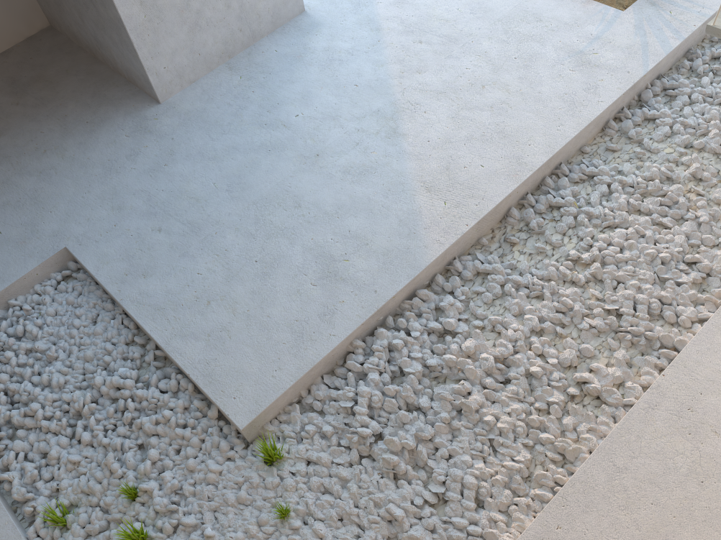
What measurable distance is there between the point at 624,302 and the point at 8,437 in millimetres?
2213

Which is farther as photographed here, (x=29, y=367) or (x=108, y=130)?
(x=108, y=130)

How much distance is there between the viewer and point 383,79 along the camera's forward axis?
302 centimetres

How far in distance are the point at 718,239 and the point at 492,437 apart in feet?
3.88

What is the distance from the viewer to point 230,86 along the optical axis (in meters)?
3.14

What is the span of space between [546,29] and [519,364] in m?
1.78

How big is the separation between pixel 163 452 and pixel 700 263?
1987mm

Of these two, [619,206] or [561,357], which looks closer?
[561,357]

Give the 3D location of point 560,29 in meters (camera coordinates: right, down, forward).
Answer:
(0.93, -1.12, 3.09)

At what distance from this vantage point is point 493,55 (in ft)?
9.94

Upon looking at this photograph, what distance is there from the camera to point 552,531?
1748 mm

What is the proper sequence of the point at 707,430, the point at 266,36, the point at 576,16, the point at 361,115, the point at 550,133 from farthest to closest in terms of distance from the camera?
the point at 266,36 > the point at 576,16 > the point at 361,115 > the point at 550,133 > the point at 707,430

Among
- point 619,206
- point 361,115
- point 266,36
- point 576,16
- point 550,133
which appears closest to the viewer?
point 619,206

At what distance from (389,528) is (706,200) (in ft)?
5.75

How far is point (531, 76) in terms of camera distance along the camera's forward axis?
2902 millimetres

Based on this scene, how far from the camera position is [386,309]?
7.44ft

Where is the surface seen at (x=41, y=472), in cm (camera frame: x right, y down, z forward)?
(-108, 68, 209)

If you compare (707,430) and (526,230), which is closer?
(707,430)

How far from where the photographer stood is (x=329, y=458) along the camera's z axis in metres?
1.98

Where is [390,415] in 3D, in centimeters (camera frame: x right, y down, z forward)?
(10, 48, 205)

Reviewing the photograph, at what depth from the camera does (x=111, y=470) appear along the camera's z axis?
2029mm

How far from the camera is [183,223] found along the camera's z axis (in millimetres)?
2610

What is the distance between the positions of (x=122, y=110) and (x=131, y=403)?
5.25 ft
